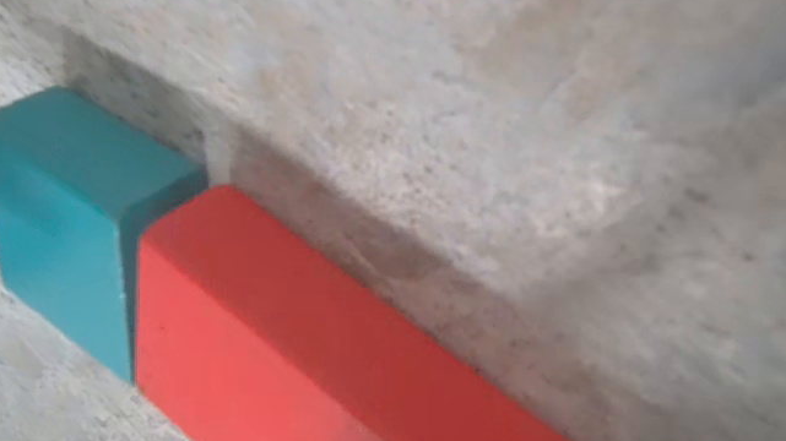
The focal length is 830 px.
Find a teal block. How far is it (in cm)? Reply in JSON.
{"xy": [79, 177], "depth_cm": 10.8}
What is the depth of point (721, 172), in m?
0.075
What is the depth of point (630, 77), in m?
0.076
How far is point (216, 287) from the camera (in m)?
0.098
